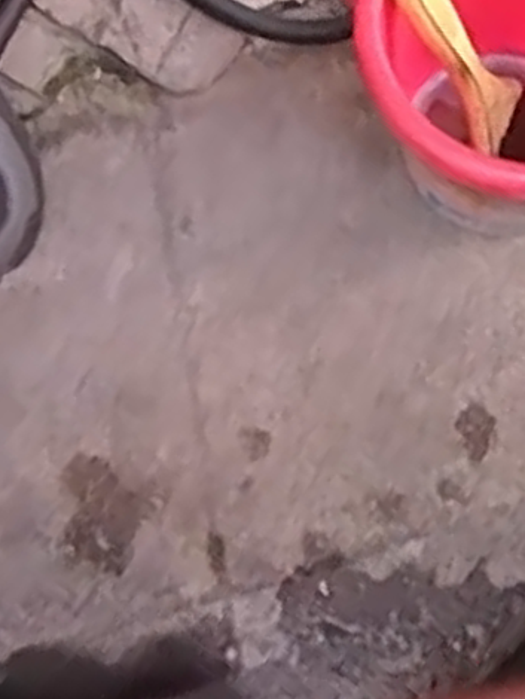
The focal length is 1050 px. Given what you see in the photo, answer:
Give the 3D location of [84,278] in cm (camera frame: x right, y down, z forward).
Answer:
(-9.2, -3.7, 55.0)

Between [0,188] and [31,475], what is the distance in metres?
0.141

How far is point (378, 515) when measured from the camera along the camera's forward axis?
0.508 metres

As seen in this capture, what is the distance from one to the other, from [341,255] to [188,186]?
0.295 ft

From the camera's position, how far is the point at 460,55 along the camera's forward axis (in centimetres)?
46.0

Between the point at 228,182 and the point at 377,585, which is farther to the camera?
the point at 228,182

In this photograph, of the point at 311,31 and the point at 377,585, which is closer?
the point at 377,585

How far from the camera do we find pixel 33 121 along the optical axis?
56.7 cm

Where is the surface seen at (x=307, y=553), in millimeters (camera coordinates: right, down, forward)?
(21, 95, 505)

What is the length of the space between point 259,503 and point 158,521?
4.9 centimetres

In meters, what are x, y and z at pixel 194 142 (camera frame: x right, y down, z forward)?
(-0.037, -0.111, 0.560)

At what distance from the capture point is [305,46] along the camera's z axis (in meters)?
0.561

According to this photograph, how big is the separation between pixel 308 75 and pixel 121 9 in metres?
0.107

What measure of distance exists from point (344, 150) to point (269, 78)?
0.060m

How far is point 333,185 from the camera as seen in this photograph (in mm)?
547

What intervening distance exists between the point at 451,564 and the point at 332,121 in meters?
0.234

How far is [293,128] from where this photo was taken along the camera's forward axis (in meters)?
0.557

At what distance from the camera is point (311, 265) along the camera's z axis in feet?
1.769

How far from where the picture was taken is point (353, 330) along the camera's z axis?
530 millimetres

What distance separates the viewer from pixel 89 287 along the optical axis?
0.549m
